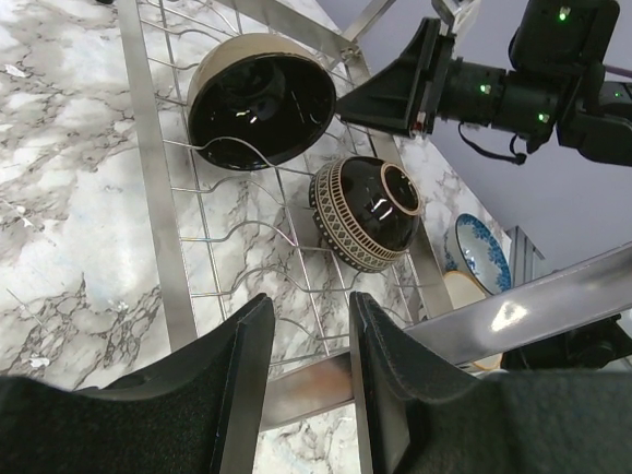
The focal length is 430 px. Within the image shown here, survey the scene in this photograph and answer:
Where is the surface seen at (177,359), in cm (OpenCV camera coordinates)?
(-2.8, 2.5, 8.8)

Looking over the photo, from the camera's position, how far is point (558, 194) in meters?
0.75

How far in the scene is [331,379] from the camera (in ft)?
0.48

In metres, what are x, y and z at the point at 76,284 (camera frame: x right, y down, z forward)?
(-0.148, 0.030, 0.268)

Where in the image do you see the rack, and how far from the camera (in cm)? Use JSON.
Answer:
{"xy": [546, 308], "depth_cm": 12.8}

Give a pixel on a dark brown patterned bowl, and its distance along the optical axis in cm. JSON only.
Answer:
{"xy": [366, 212], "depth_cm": 35.1}

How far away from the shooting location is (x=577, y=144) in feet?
1.25

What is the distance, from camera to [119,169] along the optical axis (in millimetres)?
324

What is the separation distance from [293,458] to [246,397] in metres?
0.24

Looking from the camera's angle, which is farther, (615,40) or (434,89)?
(615,40)

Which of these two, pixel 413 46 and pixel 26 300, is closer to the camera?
pixel 26 300

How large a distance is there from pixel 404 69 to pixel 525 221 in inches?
20.19

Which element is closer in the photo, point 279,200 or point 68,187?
point 68,187

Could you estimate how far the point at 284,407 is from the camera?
151mm

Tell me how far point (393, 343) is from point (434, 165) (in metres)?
0.66

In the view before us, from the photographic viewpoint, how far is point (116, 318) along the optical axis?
0.898 ft

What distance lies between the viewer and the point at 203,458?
0.07m

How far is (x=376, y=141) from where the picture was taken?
0.53 metres

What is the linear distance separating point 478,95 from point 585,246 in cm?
54.1
